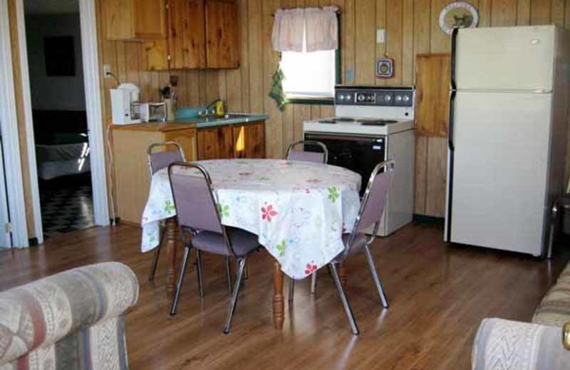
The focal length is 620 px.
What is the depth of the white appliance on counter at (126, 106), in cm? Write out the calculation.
Endpoints: (125, 82), (125, 124)
Real size ≈ 35.5 cm
Apparent size = 124 - 82 = 42 px
Distance from the camera = focal length × real size / apparent size = 620 × 35.5 / 42 = 524.0 cm
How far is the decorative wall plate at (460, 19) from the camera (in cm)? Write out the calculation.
Endpoints: (438, 18), (479, 18)
Real size ≈ 32.3 cm
Apparent size = 479 - 438 = 41 px
Distance from the camera = focal length × real size / apparent size = 620 × 32.3 / 41 = 488.4 cm
